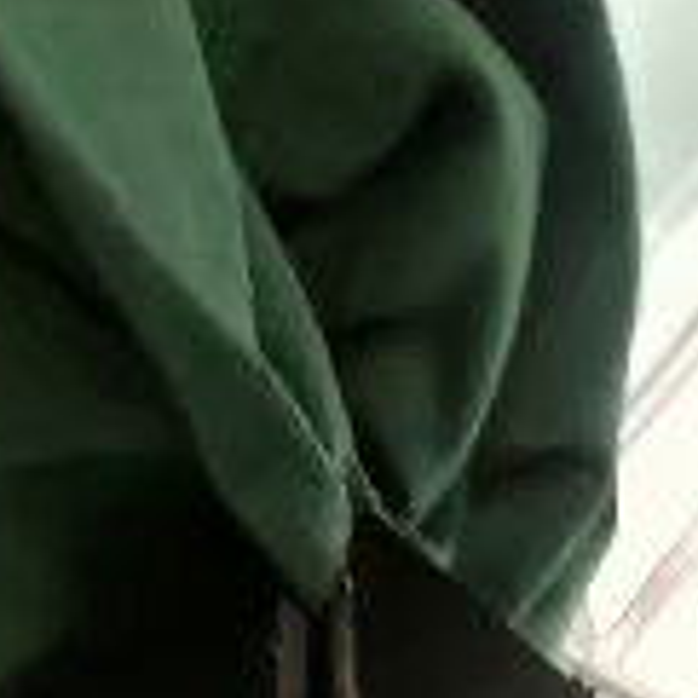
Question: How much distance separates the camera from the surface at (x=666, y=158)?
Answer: Approximately 425 mm.

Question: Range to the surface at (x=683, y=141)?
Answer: Approximately 429 mm.

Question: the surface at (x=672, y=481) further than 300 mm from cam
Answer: Yes.

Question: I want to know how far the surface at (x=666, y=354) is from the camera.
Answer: Approximately 487 mm.

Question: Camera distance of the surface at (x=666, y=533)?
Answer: Approximately 554 mm.

